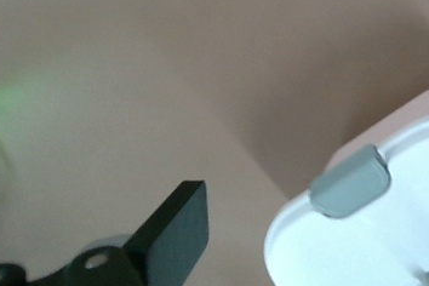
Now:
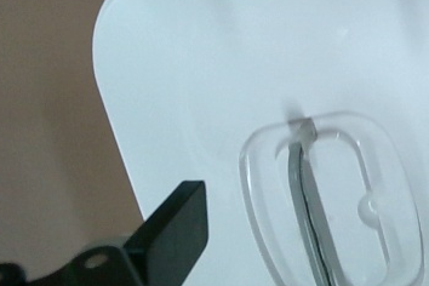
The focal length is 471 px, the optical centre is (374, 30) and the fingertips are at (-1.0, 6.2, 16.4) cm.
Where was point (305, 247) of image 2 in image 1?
out of view
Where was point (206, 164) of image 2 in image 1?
out of view
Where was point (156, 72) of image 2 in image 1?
[318, 278]
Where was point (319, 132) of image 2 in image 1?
out of view
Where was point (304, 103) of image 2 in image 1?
[422, 264]
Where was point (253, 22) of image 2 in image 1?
[368, 227]
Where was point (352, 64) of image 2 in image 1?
out of view
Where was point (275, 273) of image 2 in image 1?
out of view
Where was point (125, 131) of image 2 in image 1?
out of view
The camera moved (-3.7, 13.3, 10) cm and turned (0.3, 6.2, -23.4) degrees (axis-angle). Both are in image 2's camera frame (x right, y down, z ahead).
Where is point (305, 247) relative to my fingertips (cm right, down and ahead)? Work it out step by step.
Same point in image 1: out of view, so can't triangulate
Depth by eye: about 27.9 cm
Right of the camera = (x - centre x) * depth / focal length = (305 - 374) * 27.9 / 471 = -4.1 cm
Down from the camera = (y - centre y) * depth / focal length = (247 - 30) * 27.9 / 471 = 12.9 cm
Offset = (right, down, depth) - fingertips = (-4.1, 12.9, 27.9) - (-1.0, 6.2, 16.4) = (-3.1, 6.7, 11.5) cm
Is that point where the fingertips would close? no
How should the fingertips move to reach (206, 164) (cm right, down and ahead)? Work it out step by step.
Same point in image 1: out of view, so can't triangulate
Depth by eye: about 27.2 cm
Right of the camera = (x - centre x) * depth / focal length = (206 - 374) * 27.2 / 471 = -9.7 cm
Down from the camera = (y - centre y) * depth / focal length = (164 - 30) * 27.2 / 471 = 7.7 cm
Offset = (right, down, depth) - fingertips = (-9.7, 7.7, 27.2) - (-1.0, 6.2, 16.4) = (-8.7, 1.5, 10.8) cm
Is that point where the fingertips would close? no
